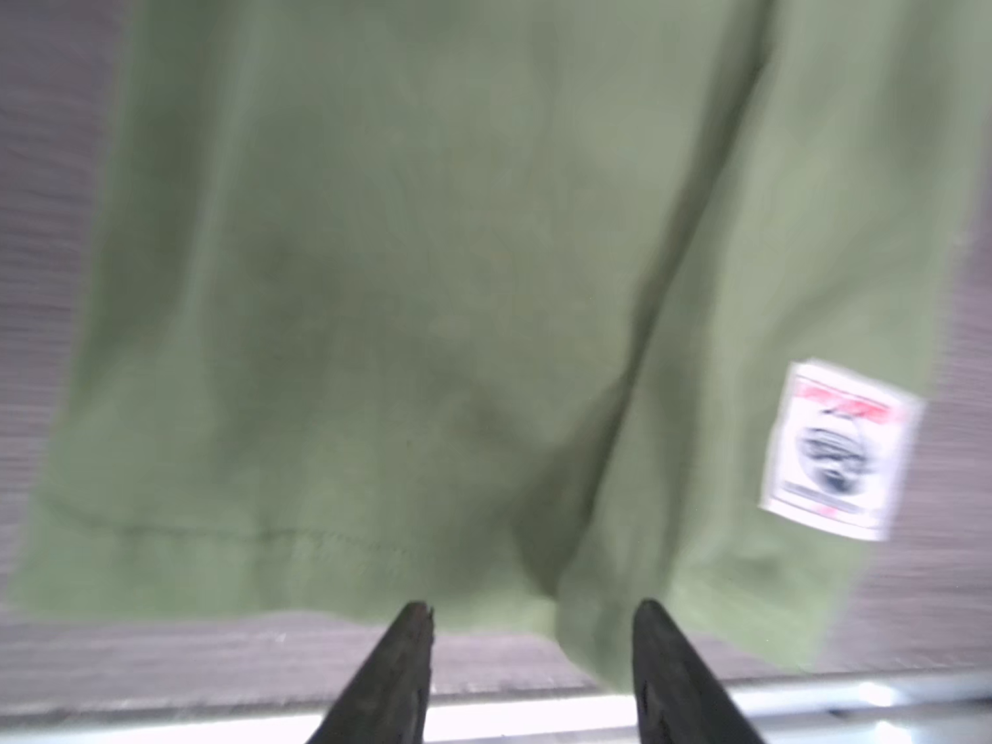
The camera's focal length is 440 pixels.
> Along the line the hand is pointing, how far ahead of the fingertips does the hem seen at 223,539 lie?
around 30 millimetres
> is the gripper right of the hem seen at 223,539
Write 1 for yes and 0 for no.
1
